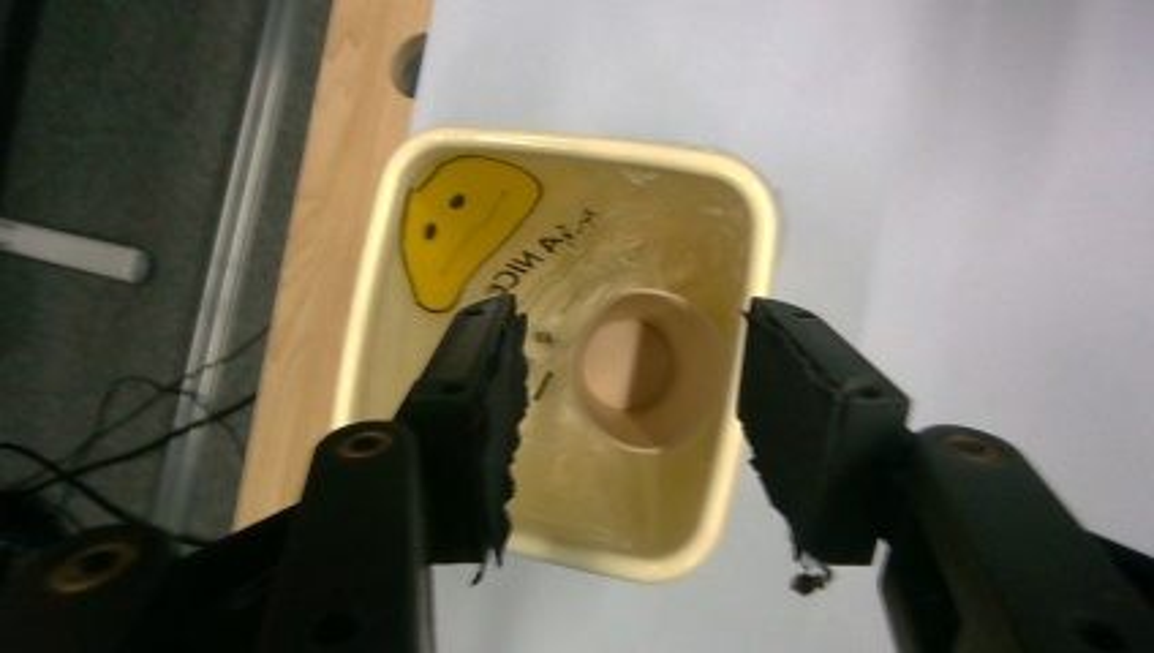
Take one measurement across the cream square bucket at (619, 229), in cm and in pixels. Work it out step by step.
Real size ≈ 15.7 cm
Edge pixels: (519, 554), (583, 137)
Size in pixels = √((583 - 519)² + (554 - 137)²) = 422 px
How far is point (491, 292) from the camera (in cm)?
33.5
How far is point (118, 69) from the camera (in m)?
1.378
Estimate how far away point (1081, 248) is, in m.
0.309
